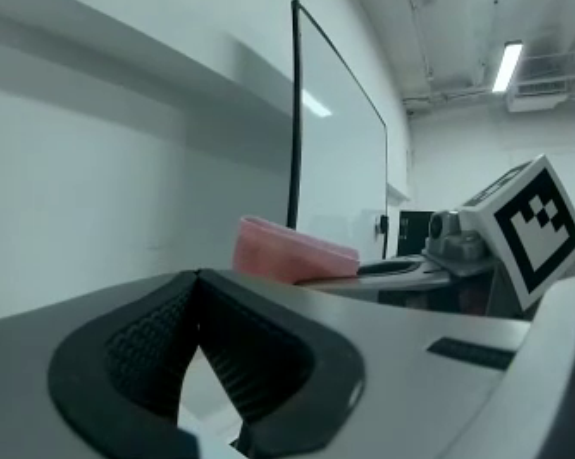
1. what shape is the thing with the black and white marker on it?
a cube
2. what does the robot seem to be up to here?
it looks like the gripper is near a table with a pink object on it, maybe about to reach for it.
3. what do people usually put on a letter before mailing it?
a postage stamp
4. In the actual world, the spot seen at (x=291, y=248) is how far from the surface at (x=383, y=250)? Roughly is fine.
1.49 m
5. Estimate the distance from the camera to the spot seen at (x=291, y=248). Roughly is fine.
0.20 m
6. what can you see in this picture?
there's a black gripper, a pink object, a whiteboard, a cube with a black and white marker, a pale table and a ceiling light.
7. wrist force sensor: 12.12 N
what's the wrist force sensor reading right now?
12.12 N
